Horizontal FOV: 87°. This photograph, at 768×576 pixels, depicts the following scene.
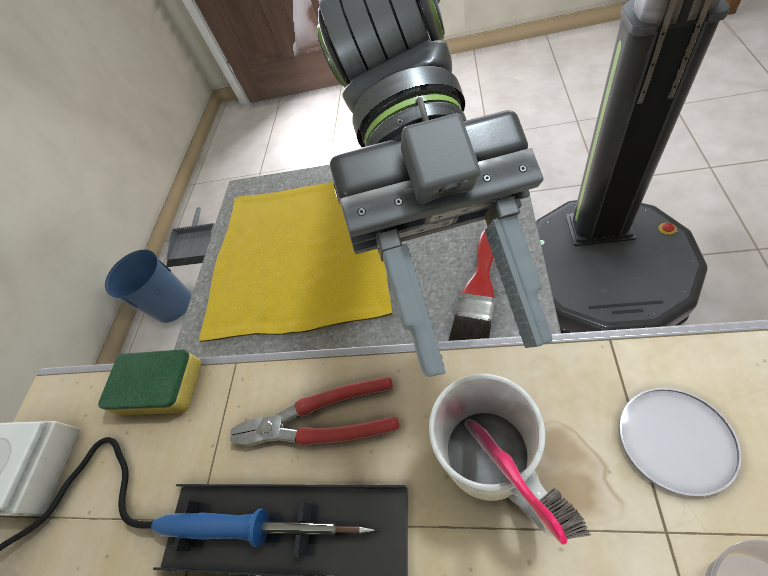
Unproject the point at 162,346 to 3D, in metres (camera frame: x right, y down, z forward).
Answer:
(-0.979, 0.259, 1.800)

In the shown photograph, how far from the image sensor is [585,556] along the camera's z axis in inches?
12.29

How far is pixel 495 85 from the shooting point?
2.255 m

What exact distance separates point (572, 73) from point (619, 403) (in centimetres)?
232.7

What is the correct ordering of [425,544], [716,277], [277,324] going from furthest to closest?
[716,277] → [277,324] → [425,544]

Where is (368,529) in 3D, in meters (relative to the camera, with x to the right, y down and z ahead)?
(-0.013, 0.200, 0.337)

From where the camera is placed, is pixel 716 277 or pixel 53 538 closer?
pixel 53 538

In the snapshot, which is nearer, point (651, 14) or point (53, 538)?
point (53, 538)

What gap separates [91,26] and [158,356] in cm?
217.2

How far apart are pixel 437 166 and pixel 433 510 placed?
0.964 ft

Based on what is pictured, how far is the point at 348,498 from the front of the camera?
369 millimetres

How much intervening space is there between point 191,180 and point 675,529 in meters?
2.644

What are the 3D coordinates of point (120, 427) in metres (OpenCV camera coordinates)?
(-0.301, 0.159, 0.464)

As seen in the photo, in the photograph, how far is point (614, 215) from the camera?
1196mm

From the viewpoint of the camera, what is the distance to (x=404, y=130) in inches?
8.07

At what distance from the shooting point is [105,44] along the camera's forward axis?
6.318ft

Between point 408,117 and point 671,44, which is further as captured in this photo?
point 671,44

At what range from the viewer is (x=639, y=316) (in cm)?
114.3

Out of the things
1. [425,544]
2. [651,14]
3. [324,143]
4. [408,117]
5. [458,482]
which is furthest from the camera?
[324,143]

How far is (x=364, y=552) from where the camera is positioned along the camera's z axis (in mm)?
343

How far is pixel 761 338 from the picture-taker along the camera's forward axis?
36.6 centimetres

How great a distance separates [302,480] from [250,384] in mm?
124

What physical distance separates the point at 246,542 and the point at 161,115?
2485 mm
